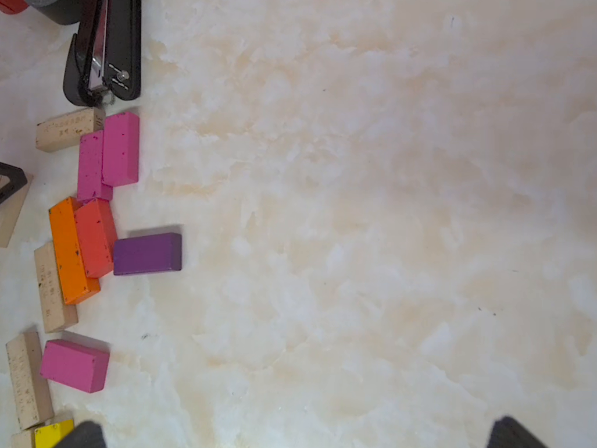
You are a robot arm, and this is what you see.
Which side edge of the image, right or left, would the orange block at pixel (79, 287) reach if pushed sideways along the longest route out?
right
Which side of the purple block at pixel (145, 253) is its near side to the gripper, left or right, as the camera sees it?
right
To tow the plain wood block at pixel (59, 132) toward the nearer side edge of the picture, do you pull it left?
yes
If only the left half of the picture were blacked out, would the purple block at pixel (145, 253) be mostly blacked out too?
yes
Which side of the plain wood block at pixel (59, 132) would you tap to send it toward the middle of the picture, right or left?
left
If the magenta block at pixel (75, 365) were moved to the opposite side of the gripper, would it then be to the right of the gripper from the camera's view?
yes
